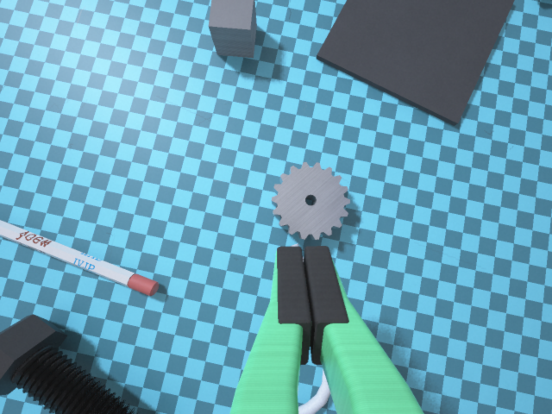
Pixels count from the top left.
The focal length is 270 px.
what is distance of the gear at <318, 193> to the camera 0.148 m from the camera.
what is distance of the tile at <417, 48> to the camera 0.168 m from the camera.
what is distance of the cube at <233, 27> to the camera 0.147 m from the camera.
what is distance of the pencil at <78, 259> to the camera 0.147 m from the camera.
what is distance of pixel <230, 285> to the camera 0.154 m from the camera.
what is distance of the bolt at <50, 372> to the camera 0.128 m from the camera.
